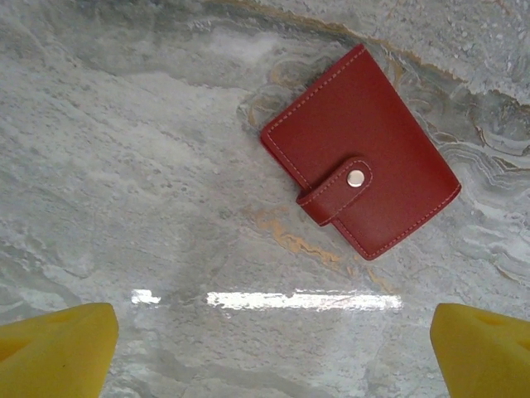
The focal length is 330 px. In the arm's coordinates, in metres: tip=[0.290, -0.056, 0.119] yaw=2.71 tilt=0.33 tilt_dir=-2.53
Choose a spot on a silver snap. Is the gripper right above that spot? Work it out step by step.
Silver snap: pixel (356, 177)
Spot straight below the gripper: (243, 230)
Error right in the picture ≈ 0.061 m
Error up in the picture ≈ 0.032 m
Picture right, in the arm's axes = (cos(yaw), sin(yaw)) = (cos(2.71), sin(2.71)) = (-0.908, 0.418)
Picture up, in the arm's axes = (-sin(yaw), cos(yaw)) = (-0.418, -0.908)
Move = error right × picture right + error up × picture up = 0.061 × (-0.908, 0.418) + 0.032 × (-0.418, -0.908) = (-0.069, -0.004) m
Goal = tip + move = (0.290, -0.056) + (-0.069, -0.004) = (0.221, -0.060) m
Length of the move = √((-0.069)² + (-0.004)²) = 0.069 m
Lined up (within 0.02 m)? 0.069 ≥ 0.02, so no
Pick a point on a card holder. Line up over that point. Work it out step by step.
Card holder: pixel (373, 176)
Spot straight below the gripper: (243, 230)
Error right in the picture ≈ 0.073 m
Error up in the picture ≈ 0.033 m
Picture right, in the arm's axes = (cos(yaw), sin(yaw)) = (cos(2.71), sin(2.71)) = (-0.908, 0.418)
Picture up, in the arm's axes = (-sin(yaw), cos(yaw)) = (-0.418, -0.908)
Move = error right × picture right + error up × picture up = 0.073 × (-0.908, 0.418) + 0.033 × (-0.418, -0.908) = (-0.080, 0.001) m
Goal = tip + move = (0.290, -0.056) + (-0.080, 0.001) = (0.210, -0.055) m
Length of the move = √((-0.080)² + 0.001²) = 0.080 m
Lined up already (within 0.02 m)? 0.080 ≥ 0.02, so no
